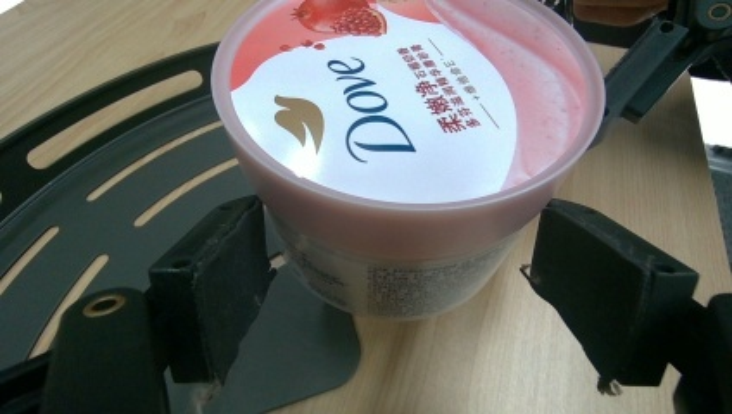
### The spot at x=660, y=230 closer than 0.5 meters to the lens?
Yes.

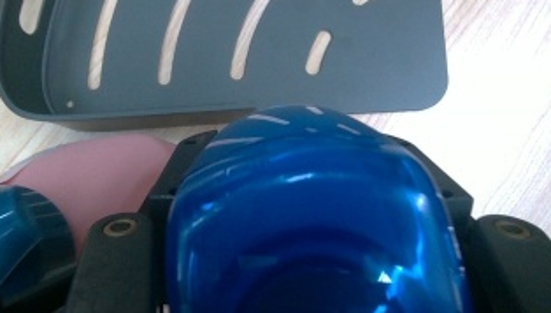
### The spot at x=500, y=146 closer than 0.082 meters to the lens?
No.

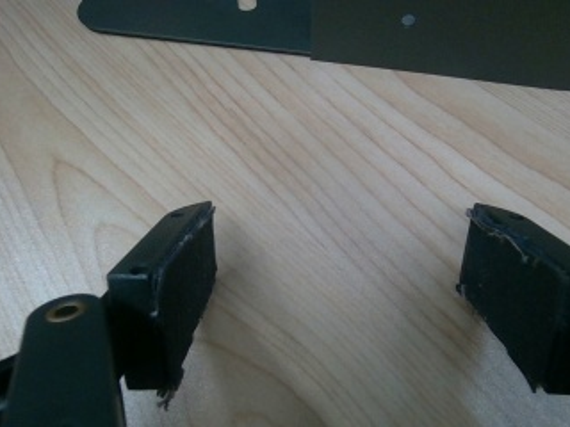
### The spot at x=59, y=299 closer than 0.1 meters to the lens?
Yes.

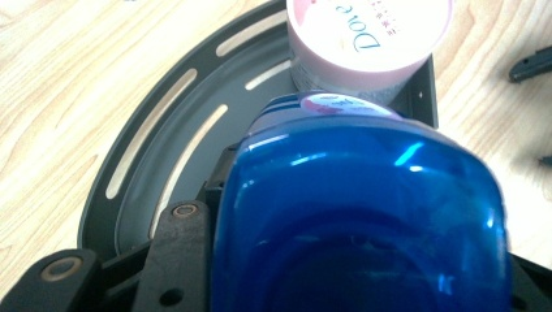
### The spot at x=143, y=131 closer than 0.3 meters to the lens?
Yes.

